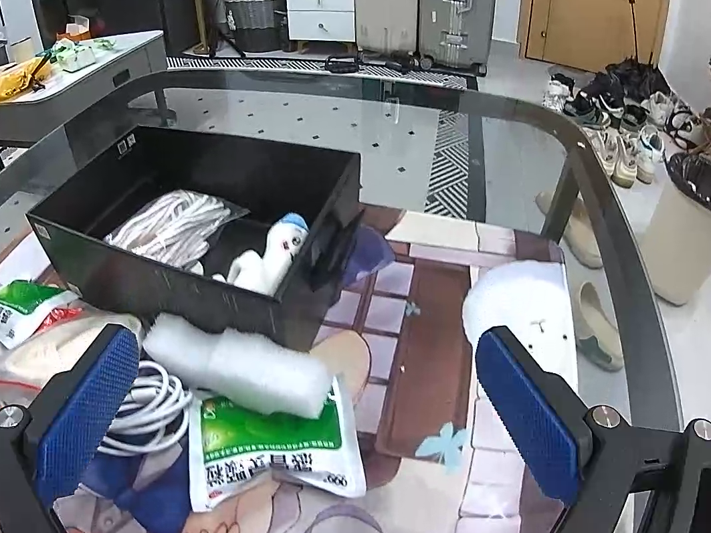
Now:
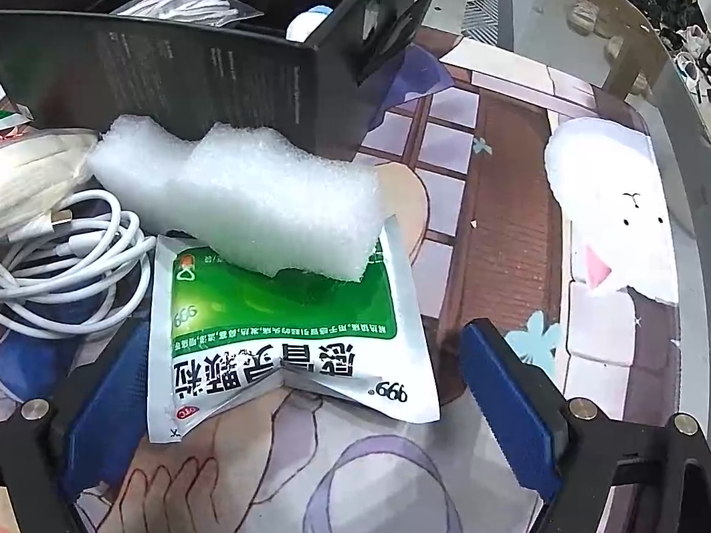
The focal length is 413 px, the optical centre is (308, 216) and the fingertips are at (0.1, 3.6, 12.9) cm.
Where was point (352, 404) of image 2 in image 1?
[316, 488]
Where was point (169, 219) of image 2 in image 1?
[201, 383]
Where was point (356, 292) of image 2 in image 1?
[316, 423]
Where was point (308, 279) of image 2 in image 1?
[286, 416]
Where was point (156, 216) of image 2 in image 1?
[192, 381]
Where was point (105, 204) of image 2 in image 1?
[155, 371]
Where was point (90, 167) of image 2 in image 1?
[145, 348]
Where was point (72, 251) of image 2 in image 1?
[133, 399]
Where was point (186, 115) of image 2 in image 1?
[207, 319]
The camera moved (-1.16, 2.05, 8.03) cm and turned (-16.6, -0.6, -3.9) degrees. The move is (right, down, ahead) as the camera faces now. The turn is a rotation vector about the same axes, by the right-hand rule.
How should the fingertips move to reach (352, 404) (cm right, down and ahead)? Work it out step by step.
In image 1: (316, 488)
Lens distortion: too large to triangulate
Estimated depth ≈ 11.1 cm
Right of the camera ≈ 1.3 cm
Down from the camera ≈ 5.5 cm
Offset = (right, down, depth) − fingertips = (1.3, 5.5, 11.1) − (0.1, 3.6, 12.9) = (1.2, 1.9, -1.8) cm
Between the fingers? maybe
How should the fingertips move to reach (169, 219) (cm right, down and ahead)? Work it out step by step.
In image 1: (201, 383)
Lens distortion: too large to triangulate
Estimated depth ≈ 11.7 cm
Right of the camera ≈ -4.1 cm
Down from the camera ≈ 0.1 cm
Offset = (right, down, depth) − fingertips = (-4.1, 0.1, 11.7) − (0.1, 3.6, 12.9) = (-4.2, -3.5, -1.2) cm
Between the fingers? no
